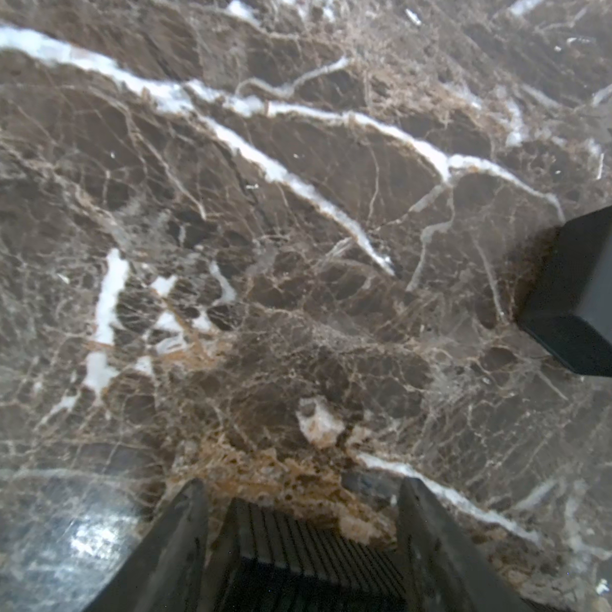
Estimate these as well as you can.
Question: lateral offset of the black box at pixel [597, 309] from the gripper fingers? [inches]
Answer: 3.8 inches right.

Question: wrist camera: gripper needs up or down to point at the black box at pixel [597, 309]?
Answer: Up.

